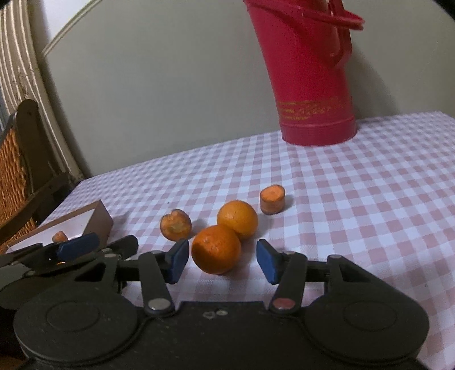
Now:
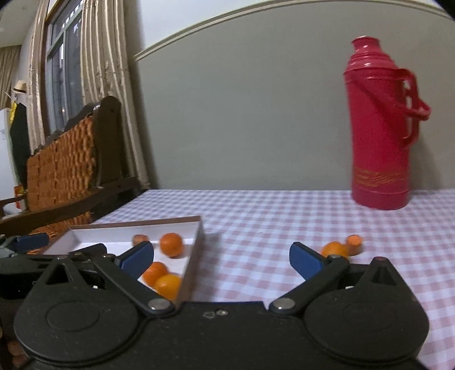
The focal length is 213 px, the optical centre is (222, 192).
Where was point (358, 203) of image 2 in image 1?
[289, 143]
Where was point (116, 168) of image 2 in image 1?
[46, 169]
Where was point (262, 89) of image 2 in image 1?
[161, 44]
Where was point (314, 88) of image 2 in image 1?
[218, 27]
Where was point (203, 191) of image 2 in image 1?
[126, 168]
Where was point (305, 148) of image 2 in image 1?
[220, 95]
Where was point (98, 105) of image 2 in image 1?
[15, 113]
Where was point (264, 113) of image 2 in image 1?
[168, 69]
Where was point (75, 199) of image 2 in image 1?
[16, 212]
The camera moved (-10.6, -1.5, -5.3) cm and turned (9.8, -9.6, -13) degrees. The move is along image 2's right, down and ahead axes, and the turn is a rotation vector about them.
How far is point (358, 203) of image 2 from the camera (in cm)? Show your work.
Match in image 1: (289, 143)
Lens distortion: too large to triangulate
Depth by eye ≈ 39.8 cm
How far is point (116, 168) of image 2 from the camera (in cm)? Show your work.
Match in image 1: (46, 169)
Lens distortion: too large to triangulate
Depth by eye ≈ 72.8 cm
